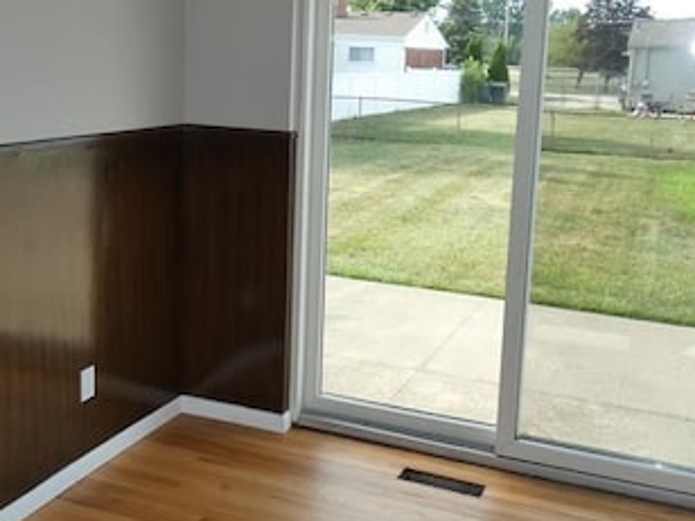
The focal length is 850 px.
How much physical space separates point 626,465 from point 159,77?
7.72 feet

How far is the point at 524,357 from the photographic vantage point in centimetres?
340

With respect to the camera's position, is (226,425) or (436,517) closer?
(436,517)

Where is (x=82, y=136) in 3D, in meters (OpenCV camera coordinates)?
(-0.95, -0.45, 3.02)

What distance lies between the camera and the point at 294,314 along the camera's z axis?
11.9 feet

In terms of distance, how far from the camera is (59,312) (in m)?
3.02

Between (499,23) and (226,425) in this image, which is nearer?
(499,23)

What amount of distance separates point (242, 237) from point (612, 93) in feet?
5.20

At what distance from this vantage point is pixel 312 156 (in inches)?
140

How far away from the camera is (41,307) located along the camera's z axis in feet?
9.62

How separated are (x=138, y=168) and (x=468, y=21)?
55.4 inches

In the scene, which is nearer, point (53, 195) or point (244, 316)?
point (53, 195)

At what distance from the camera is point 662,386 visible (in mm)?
3299

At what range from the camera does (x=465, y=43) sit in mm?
3253

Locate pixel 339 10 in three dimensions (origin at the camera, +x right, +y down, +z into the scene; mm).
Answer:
(-33, -1029, 3432)

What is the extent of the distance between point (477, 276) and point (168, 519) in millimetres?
1493

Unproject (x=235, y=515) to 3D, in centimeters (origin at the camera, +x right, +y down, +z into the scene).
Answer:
(-39, 88, 304)

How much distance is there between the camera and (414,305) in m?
3.71

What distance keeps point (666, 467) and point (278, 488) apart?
57.0 inches

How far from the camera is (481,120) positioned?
328 cm

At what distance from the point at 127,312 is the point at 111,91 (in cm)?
88
